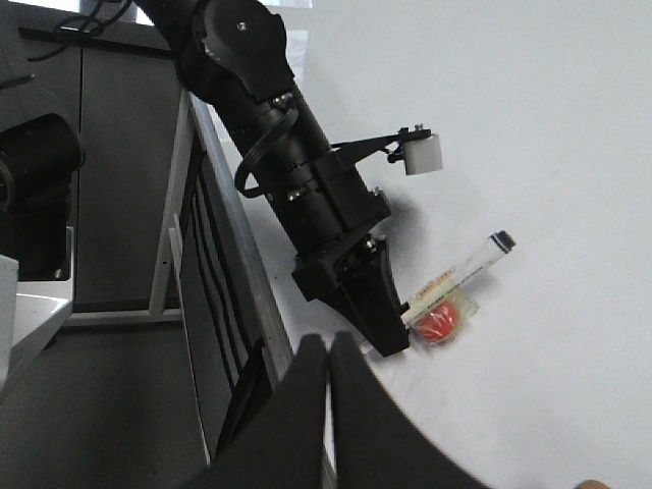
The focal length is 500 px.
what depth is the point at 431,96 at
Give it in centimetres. 46.8 cm.
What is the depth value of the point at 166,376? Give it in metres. Roughly 1.313 m.
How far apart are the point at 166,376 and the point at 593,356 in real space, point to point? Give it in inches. It's about 47.8 in.
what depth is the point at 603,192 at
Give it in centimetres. The depth is 33.5 cm.
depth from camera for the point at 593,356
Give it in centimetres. It's 29.0 cm away.
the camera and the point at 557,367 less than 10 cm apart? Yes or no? No
